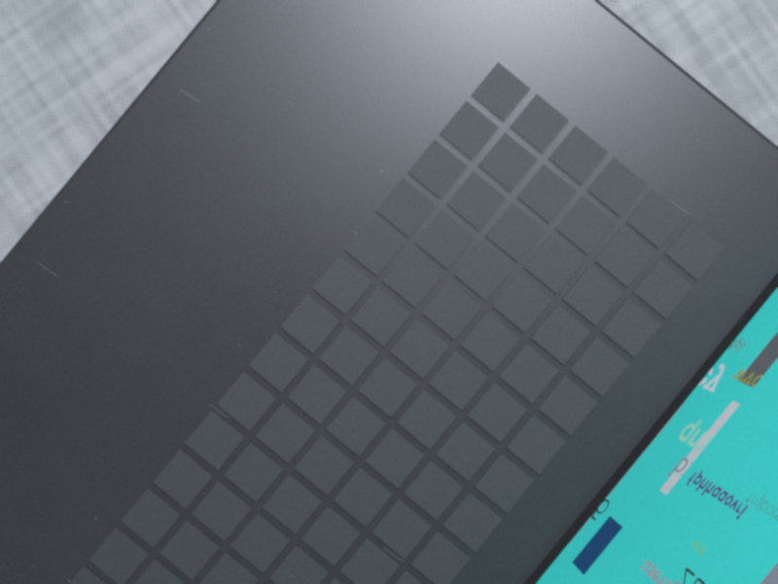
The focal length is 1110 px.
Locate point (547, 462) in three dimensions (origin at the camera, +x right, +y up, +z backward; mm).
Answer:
(60, -65, -421)

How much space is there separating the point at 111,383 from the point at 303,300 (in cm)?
8.0

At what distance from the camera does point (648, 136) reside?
0.424 m

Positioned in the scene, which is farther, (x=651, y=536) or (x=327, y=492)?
(x=327, y=492)

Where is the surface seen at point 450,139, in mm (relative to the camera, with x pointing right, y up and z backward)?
(23, 58, -423)

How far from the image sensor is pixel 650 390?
0.423 m

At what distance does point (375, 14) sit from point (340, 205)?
74 mm

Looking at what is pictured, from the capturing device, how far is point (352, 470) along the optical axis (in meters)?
0.422

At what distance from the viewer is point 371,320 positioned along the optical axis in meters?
0.422

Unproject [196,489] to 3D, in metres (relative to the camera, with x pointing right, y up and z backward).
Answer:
(-0.073, -0.075, -0.421)

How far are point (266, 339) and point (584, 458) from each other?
0.423 feet

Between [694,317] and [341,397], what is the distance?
0.451 feet

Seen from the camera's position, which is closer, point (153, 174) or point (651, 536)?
point (651, 536)

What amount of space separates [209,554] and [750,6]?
0.977 feet

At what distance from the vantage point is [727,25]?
1.432 ft

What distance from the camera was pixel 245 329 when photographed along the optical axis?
42.3 centimetres

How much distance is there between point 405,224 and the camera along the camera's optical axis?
1.386 ft

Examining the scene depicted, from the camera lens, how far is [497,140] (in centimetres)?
42.4

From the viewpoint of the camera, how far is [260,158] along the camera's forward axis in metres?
0.424

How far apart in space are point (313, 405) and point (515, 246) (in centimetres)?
9.7
